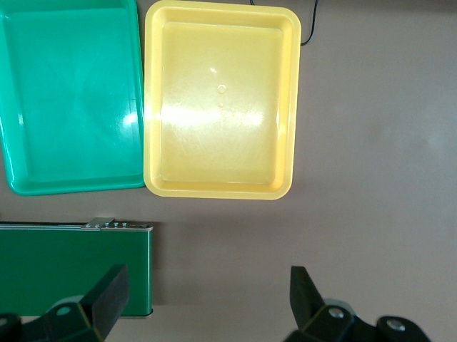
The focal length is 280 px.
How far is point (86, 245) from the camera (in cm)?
45.3
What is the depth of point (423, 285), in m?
0.567
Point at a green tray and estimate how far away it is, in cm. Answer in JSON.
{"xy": [72, 73], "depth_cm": 48.7}
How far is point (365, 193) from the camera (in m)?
0.540
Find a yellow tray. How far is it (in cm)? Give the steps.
Location: (221, 65)
Edges: (145, 97), (295, 103)
Apparent span = sqrt((295 - 145)^2 + (103 - 97)^2) = 150 px
Real span: about 26.3 cm
Distance from the camera = focal length * real span / apparent span = 280 * 26.3 / 150 = 49.1 cm
